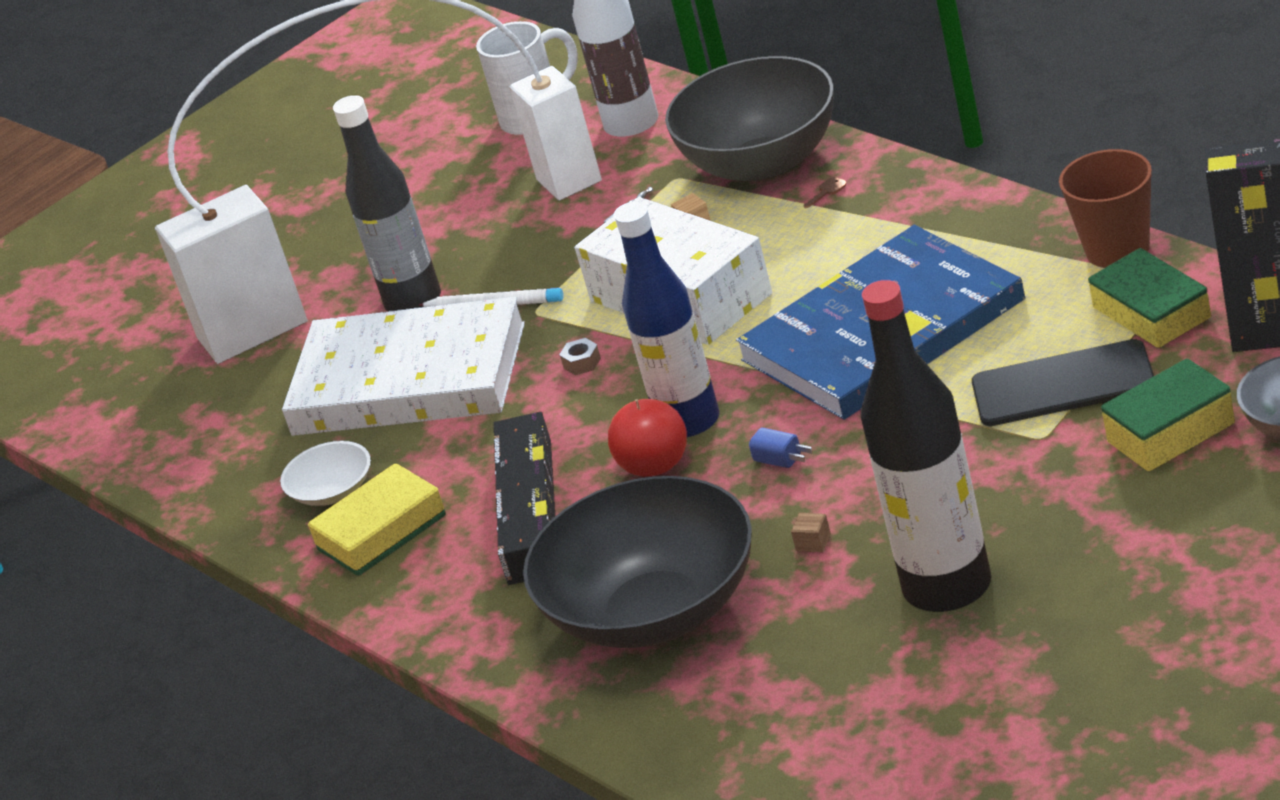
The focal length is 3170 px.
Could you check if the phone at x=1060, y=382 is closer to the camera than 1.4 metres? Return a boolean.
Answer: false
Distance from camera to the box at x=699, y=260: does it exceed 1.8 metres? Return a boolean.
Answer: true
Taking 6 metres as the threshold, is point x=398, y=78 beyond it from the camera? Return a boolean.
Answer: false
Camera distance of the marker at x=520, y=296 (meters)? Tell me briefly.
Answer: 3.12 metres, roughly.
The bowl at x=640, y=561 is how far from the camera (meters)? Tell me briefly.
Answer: It's roughly 2.76 metres from the lens.
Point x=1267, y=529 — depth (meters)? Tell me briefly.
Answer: It's about 2.61 metres away.
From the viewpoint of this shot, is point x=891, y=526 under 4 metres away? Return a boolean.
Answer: true
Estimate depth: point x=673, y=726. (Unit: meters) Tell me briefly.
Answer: Approximately 2.59 metres.
